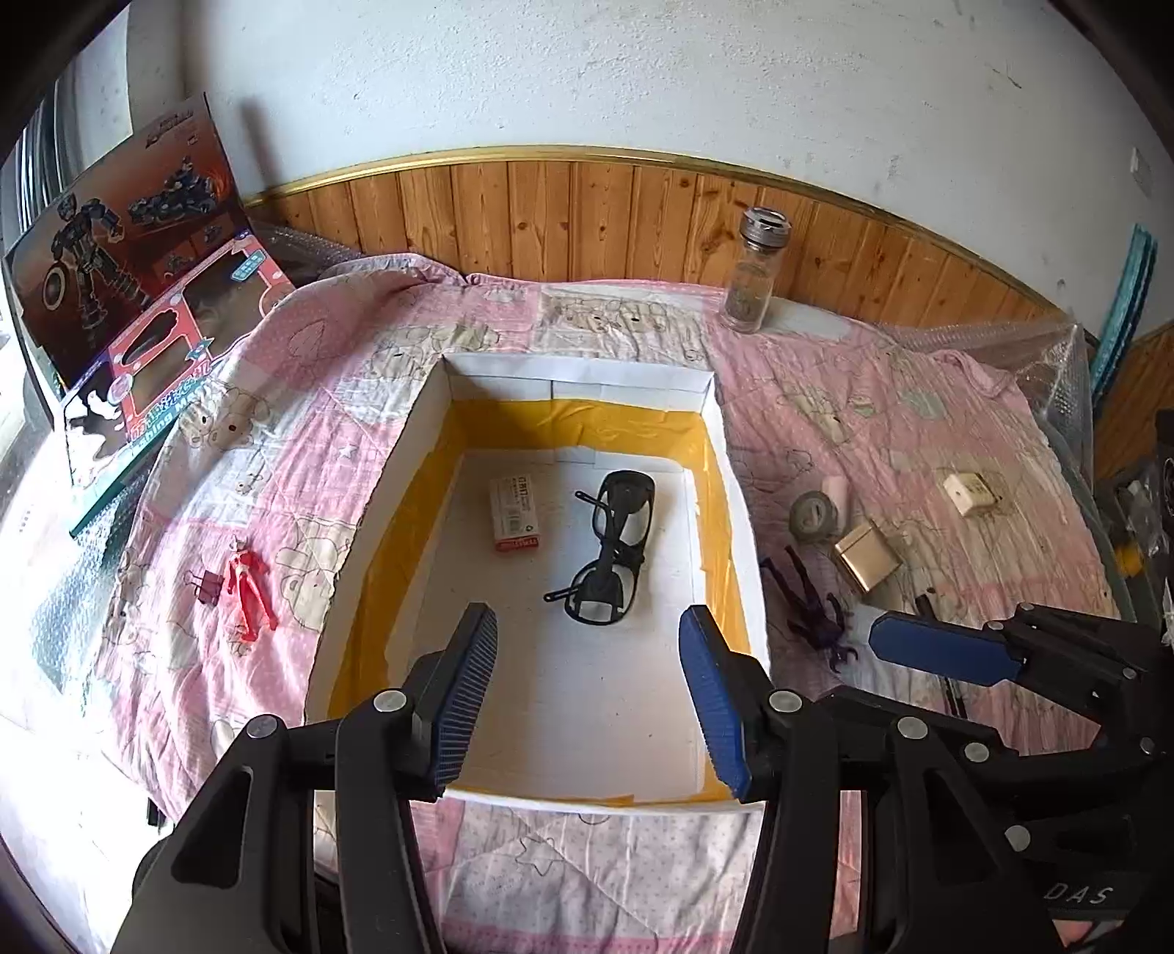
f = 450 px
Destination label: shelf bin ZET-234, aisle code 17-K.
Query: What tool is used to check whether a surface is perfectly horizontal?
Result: A spirit level
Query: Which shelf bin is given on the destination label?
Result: The shelf bin on the label is ZET-234.
Query: Distance of the container at 412,470 from the lens?
Result: 12.3 in
Query: What does the small red-and-white carton at 516,511 measure across?
Result: 1.5 in
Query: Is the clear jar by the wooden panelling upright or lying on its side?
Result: The clear jar is standing upright.
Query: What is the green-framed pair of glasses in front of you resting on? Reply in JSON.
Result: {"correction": "the glasses have black frames, not green", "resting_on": "the white floor of the shallow box"}
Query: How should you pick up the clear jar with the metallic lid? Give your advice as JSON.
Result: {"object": "clear jar with metallic lid", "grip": "hold the body firmly but gently from both sides", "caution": "keep it upright and avoid knocking it, as it may be glass"}
